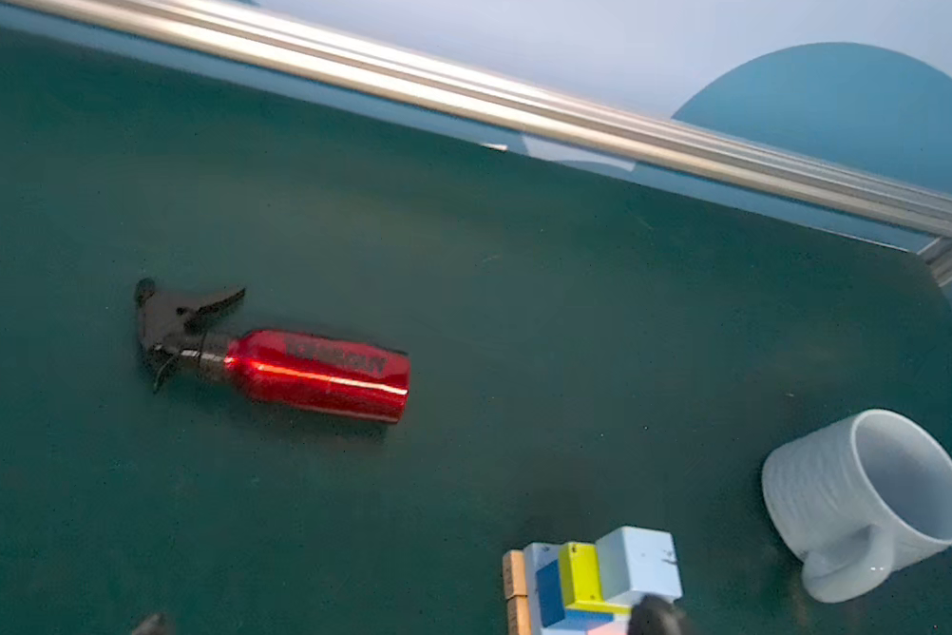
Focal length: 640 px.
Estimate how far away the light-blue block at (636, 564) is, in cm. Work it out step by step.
Actual span: about 3.9 cm
Endpoints: (600, 569), (677, 560)
Span in the image = sqrt((677 - 600)^2 + (569 - 560)^2) = 78 px
Depth = focal length * actual span / span in the image = 640 * 3.9 / 78 = 32.0 cm
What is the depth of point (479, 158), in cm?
62.2
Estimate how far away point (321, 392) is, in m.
0.404
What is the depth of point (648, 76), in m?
0.585
